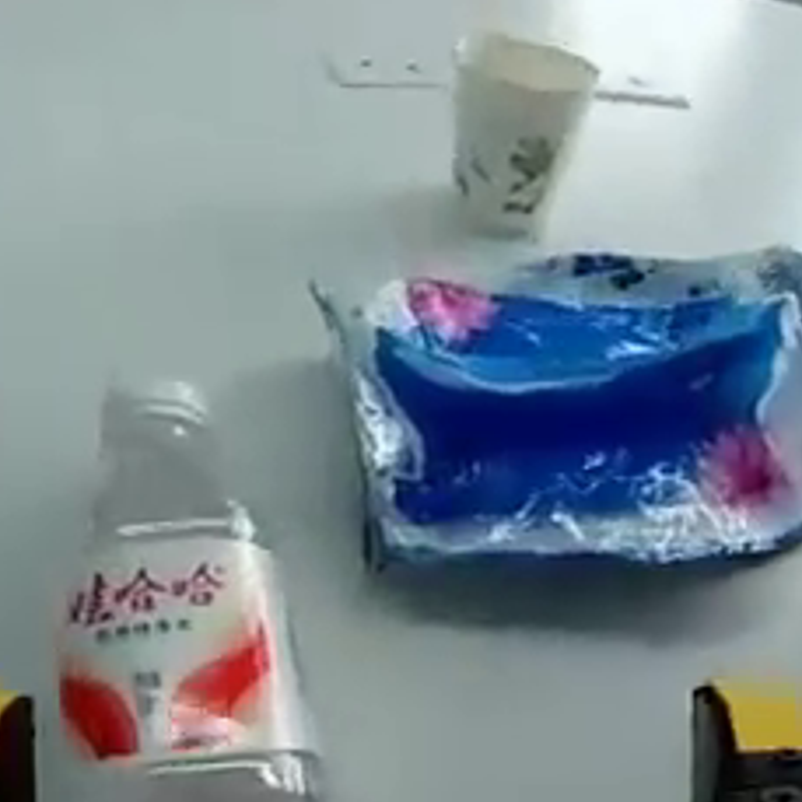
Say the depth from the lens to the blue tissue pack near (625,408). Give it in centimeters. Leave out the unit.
20.8
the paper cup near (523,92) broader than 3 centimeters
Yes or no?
yes
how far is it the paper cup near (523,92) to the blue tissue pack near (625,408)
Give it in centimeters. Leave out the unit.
15.4
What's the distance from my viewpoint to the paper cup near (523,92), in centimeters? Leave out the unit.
29.3
